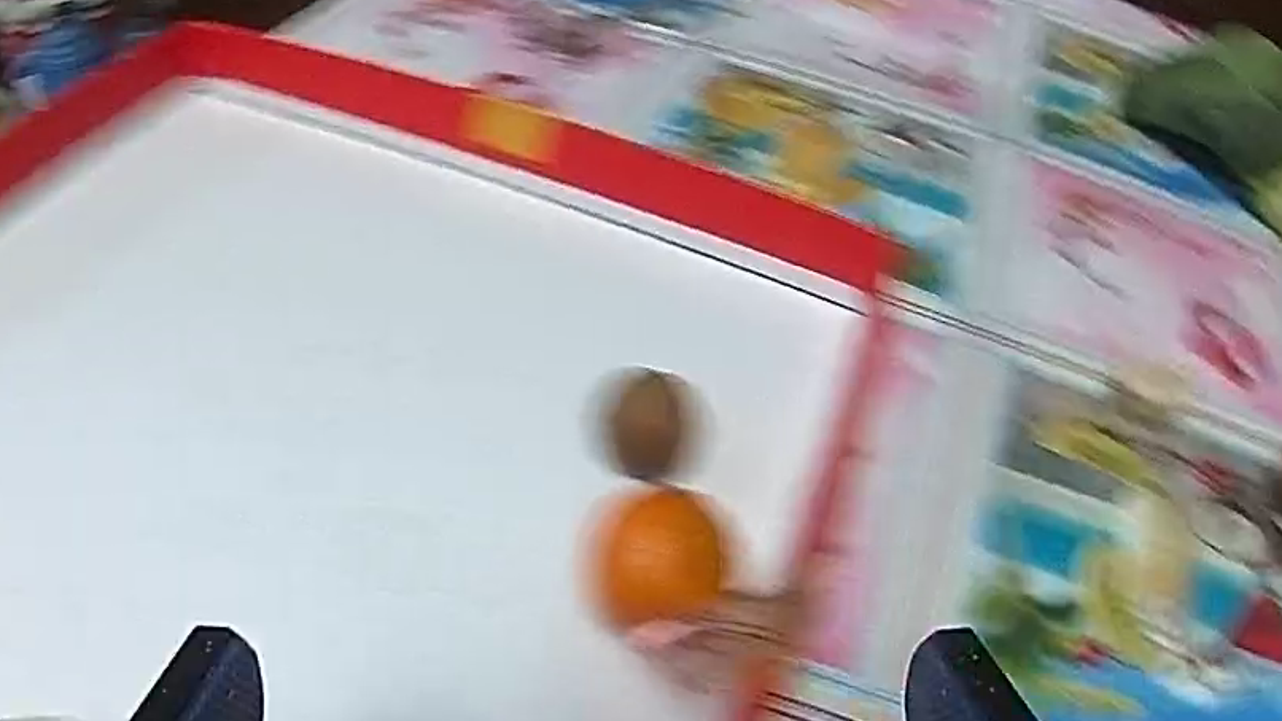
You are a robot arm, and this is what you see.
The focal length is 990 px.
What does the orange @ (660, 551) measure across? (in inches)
About 1.0 inches

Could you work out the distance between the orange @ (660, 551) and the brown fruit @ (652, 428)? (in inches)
About 1.6 inches

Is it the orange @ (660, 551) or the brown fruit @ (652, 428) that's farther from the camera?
The brown fruit

